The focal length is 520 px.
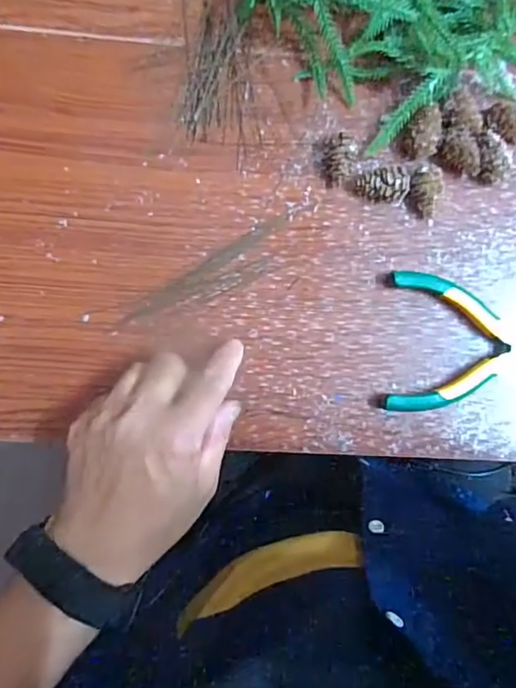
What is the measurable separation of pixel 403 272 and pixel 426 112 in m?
0.114

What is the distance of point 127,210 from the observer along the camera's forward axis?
0.375m

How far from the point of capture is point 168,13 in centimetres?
37.5

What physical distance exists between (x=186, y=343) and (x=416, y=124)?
0.222 m

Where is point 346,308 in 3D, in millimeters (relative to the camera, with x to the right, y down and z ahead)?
(66, -27, 373)

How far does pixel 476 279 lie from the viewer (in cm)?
36.9

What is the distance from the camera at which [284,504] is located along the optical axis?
44.2cm

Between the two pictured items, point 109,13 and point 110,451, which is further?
point 109,13

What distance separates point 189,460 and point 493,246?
10.31 inches

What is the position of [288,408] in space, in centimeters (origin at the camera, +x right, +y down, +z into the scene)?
(2.4, 4.4, 37.0)

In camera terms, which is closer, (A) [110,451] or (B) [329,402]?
(A) [110,451]

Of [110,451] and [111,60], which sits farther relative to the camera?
[111,60]

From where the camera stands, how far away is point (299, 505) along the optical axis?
44.2 cm

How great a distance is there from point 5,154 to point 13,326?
0.389ft

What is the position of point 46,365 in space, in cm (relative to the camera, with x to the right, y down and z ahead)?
(-14.1, 1.3, 37.0)

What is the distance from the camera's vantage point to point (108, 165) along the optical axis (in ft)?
1.230

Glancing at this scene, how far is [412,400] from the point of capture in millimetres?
353

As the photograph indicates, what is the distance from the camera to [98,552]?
295mm

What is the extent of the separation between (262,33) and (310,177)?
0.111 metres

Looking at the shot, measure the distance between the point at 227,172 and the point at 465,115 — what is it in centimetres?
17.5

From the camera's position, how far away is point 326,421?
14.56 inches
